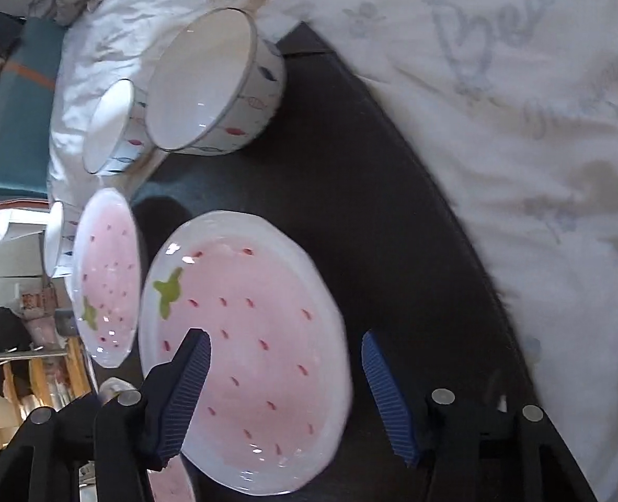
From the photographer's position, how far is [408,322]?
16.7 centimetres

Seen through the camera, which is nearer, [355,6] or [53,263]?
[355,6]

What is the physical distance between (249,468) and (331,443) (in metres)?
0.082

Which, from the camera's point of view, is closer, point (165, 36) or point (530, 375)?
point (530, 375)

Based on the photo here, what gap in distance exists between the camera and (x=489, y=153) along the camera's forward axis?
0.463 feet

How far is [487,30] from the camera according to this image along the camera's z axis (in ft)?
0.423

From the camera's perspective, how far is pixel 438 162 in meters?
0.161

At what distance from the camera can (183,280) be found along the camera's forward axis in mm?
242

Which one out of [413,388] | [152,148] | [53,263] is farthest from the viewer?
[53,263]

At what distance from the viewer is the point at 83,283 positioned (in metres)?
0.345

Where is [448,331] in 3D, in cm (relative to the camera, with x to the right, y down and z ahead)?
(7.4, 4.2, 15.5)

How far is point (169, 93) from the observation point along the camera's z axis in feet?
0.660

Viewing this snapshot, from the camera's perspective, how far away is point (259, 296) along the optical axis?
8.29 inches

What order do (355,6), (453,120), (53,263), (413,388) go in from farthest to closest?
(53,263), (355,6), (453,120), (413,388)

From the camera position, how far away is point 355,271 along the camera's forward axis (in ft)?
0.608

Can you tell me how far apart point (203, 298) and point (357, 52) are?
0.703 feet

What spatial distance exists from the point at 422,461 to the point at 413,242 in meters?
0.123

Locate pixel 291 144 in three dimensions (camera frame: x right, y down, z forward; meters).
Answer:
(-0.011, -0.073, 0.213)

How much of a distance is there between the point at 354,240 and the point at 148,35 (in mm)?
430

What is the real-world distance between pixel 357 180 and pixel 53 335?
239.4 cm

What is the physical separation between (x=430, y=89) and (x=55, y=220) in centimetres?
50.7

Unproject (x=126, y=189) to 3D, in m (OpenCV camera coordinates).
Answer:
(-0.214, -0.074, 0.333)

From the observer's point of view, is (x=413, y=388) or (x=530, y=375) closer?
(x=413, y=388)
